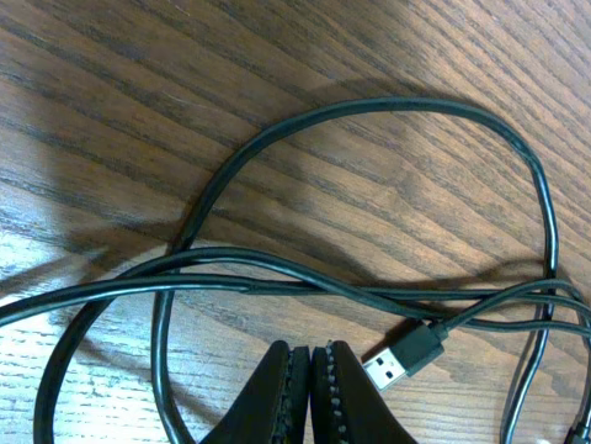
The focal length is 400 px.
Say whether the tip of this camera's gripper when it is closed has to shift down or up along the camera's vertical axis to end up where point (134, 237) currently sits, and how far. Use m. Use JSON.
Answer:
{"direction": "up", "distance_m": 0.030}

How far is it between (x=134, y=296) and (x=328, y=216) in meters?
0.064

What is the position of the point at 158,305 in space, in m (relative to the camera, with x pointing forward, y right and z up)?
(0.118, -0.040, -0.024)

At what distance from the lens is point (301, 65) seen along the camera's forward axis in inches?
4.64

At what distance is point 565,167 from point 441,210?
7.1cm

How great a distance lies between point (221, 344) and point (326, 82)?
9.0 centimetres

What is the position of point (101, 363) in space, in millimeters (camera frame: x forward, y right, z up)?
(118, -57, -41)

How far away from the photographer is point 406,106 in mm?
132

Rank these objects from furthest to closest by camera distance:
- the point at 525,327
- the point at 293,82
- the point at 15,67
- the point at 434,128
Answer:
the point at 525,327 > the point at 434,128 > the point at 293,82 > the point at 15,67

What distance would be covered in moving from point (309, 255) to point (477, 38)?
3.80 inches

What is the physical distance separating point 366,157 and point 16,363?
118mm

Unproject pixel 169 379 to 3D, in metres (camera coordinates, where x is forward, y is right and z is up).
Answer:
(0.127, -0.040, -0.050)

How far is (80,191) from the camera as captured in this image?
10.5 centimetres

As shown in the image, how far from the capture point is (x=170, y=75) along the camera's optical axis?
0.347ft

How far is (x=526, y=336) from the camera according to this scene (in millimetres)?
194

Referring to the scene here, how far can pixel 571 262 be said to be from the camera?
7.57 inches

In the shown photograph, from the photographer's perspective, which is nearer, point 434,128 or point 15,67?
point 15,67

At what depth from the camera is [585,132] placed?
17.2 centimetres

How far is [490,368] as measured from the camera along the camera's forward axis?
18.9cm

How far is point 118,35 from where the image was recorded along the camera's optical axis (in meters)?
0.099

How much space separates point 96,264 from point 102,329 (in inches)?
0.78

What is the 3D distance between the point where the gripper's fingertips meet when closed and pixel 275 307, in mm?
41

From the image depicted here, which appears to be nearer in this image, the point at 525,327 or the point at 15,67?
the point at 15,67

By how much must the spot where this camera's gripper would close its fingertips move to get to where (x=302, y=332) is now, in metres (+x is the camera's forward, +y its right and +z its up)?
(0.047, 0.000, -0.005)

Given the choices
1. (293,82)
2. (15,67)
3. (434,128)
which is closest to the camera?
(15,67)

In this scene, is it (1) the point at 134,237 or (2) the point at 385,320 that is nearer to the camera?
(1) the point at 134,237

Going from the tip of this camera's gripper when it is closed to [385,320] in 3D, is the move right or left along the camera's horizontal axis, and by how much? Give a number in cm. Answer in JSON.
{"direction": "right", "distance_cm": 3.3}
